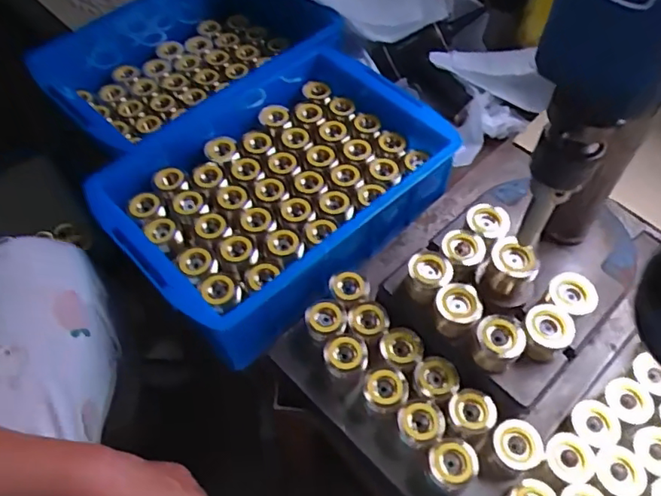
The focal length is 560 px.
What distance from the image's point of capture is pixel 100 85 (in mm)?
739

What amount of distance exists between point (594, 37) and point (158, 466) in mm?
461

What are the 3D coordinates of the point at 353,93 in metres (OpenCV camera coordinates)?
(0.029, -0.194, 0.697)

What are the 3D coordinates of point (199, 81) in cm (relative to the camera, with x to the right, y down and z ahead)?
(-17.8, -22.5, 75.5)

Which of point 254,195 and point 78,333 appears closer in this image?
point 78,333

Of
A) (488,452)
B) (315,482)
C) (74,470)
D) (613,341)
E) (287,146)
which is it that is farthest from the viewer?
(315,482)

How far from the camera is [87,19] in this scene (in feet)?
2.533

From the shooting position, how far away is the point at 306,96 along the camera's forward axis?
0.695 metres

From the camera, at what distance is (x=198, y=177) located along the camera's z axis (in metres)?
0.614

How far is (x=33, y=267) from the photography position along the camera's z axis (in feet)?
1.623

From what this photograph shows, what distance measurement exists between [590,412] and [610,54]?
35.1 cm

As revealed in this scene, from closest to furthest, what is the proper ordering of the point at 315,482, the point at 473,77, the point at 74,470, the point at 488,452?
1. the point at 74,470
2. the point at 488,452
3. the point at 473,77
4. the point at 315,482

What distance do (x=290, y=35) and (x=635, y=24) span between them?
61.8cm

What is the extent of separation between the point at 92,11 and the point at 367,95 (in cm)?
41.6

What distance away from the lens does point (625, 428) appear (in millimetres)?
505

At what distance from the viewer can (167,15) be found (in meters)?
0.820

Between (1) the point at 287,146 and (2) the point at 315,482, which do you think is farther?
(2) the point at 315,482

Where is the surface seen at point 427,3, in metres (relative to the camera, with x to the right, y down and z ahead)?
(0.132, -0.330, 0.753)

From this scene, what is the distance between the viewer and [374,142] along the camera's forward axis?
65.6 cm

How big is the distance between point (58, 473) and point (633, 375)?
507 millimetres

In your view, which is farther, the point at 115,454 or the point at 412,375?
the point at 412,375

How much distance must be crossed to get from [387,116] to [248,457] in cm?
54.1

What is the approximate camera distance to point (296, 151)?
645mm
